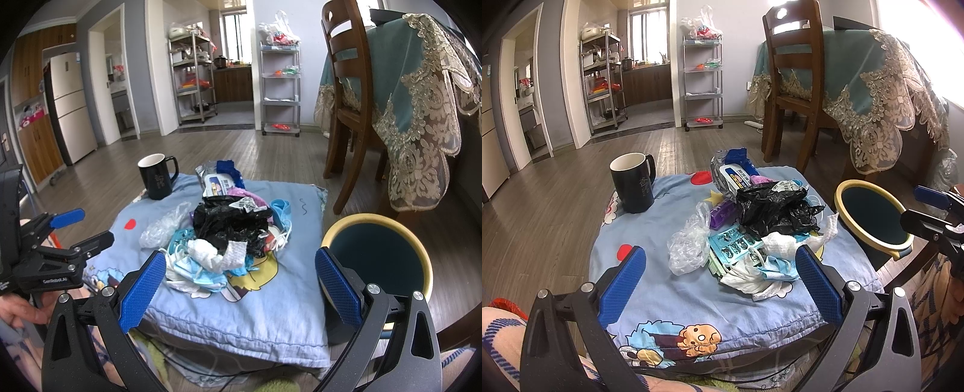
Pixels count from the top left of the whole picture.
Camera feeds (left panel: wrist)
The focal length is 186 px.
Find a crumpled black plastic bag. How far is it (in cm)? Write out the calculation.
Location: (229, 223)
Opposite edges: (193, 217), (266, 232)
Size in the image = √((266 - 193)² + (232 - 217)²) = 75 px
Actual size ≈ 13.0 cm
Distance = focal length × actual size / size in the image = 186 × 13.0 / 75 = 32.2 cm
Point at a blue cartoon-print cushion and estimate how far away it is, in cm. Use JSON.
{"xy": [265, 304], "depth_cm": 25.4}
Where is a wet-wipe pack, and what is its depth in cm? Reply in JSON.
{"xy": [218, 183], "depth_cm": 39.9}
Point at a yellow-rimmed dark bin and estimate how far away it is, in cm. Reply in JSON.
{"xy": [376, 262], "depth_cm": 35.6}
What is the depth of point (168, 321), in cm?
22.9
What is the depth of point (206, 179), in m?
0.400
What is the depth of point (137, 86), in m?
1.675
